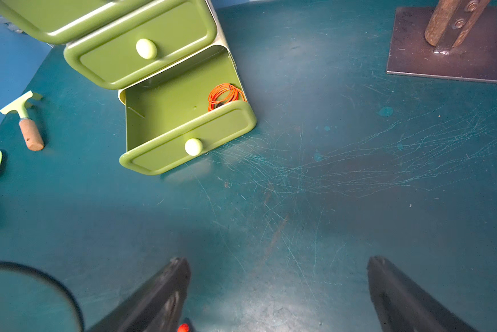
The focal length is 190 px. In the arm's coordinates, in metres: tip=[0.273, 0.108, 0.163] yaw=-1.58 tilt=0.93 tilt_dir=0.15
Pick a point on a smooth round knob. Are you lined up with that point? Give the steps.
Smooth round knob: at (193, 145)
Going straight down, the gripper lands at: (300, 267)
Error right in the picture: about -0.145 m
Error up in the picture: about 0.147 m
Picture right, in the arm's axes = (cos(yaw), sin(yaw)) = (cos(-1.58), sin(-1.58)) = (-0.009, -1.000)
Picture up, in the arm's axes = (-sin(yaw), cos(yaw)) = (1.000, -0.009)
Move = error right * picture right + error up * picture up = -0.145 * (-0.009, -1.000) + 0.147 * (1.000, -0.009) = (0.148, 0.144) m
New position = tip + move = (0.273, 0.108) + (0.148, 0.144) = (0.421, 0.252) m
Length of the move = sqrt(0.148^2 + 0.144^2) = 0.206 m
Lined up (within 0.02 m)? 0.206 >= 0.02, so no
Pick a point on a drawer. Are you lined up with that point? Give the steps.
Drawer: at (177, 24)
Going straight down, the gripper lands at: (300, 267)
Error right in the picture: about -0.142 m
Error up in the picture: about 0.275 m
Picture right, in the arm's axes = (cos(yaw), sin(yaw)) = (cos(-1.58), sin(-1.58)) = (-0.009, -1.000)
Picture up, in the arm's axes = (-sin(yaw), cos(yaw)) = (1.000, -0.009)
Move = error right * picture right + error up * picture up = -0.142 * (-0.009, -1.000) + 0.275 * (1.000, -0.009) = (0.276, 0.140) m
New position = tip + move = (0.273, 0.108) + (0.276, 0.140) = (0.549, 0.248) m
Length of the move = sqrt(0.276^2 + 0.140^2) = 0.309 m
Lined up (within 0.02 m)? 0.309 >= 0.02, so no
